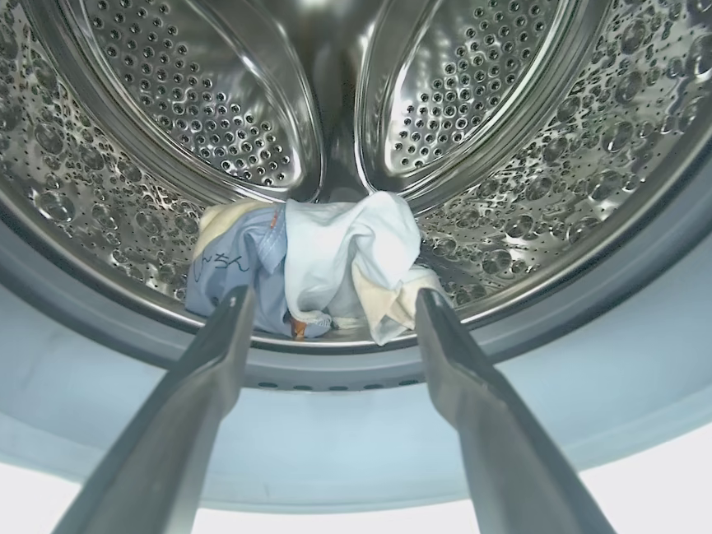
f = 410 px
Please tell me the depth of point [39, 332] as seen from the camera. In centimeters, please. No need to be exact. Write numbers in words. Nineteen centimetres.
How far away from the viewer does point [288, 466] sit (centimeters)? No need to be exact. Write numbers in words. Twenty centimetres.
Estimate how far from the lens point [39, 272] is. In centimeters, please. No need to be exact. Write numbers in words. Twenty-one centimetres.
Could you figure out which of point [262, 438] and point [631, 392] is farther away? Point [262, 438].
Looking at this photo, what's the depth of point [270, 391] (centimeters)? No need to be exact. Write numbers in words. Twenty-two centimetres.
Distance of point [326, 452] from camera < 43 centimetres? Yes.
